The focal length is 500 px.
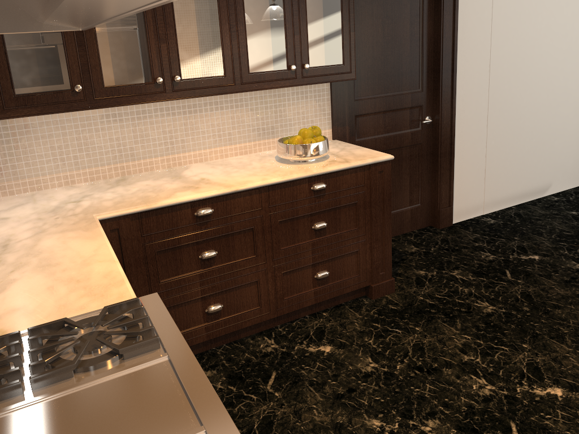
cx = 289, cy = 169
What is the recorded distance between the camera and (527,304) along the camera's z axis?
9.74ft

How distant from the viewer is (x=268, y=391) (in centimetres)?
238

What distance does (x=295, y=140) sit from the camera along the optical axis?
2.83 metres

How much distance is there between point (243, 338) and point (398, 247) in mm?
1558

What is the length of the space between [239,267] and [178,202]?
519 millimetres

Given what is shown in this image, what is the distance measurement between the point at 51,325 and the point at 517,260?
316 cm

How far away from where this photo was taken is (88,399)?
1057 mm

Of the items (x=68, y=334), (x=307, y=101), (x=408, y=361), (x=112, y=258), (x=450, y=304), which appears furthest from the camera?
(x=307, y=101)

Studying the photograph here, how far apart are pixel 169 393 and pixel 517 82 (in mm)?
4081

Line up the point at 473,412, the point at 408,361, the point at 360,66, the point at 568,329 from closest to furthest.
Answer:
the point at 473,412 < the point at 408,361 < the point at 568,329 < the point at 360,66

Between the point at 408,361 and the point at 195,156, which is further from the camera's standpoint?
the point at 195,156

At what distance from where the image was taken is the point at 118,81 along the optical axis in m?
2.47

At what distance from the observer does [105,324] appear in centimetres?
128

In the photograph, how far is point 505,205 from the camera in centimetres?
453

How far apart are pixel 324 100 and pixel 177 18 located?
1215 millimetres

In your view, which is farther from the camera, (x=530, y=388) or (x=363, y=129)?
(x=363, y=129)

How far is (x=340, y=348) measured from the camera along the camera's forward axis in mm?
2669

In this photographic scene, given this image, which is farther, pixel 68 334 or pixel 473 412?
pixel 473 412

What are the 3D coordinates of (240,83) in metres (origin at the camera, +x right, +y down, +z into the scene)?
(-0.27, -0.48, 2.77)

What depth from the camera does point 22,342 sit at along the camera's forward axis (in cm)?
128

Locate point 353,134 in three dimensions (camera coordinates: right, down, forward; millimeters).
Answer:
(471, -262, 3668)

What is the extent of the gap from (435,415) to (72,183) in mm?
2152

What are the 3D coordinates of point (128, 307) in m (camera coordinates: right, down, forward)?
(-0.45, 0.38, 1.39)
